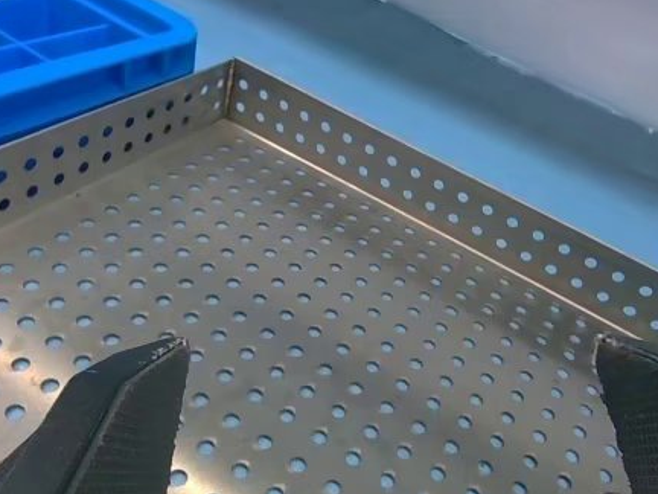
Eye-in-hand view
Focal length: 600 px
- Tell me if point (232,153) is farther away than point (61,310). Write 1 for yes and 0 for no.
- 1
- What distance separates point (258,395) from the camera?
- roughly 0.241 metres
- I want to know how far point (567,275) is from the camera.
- roughly 0.327 metres
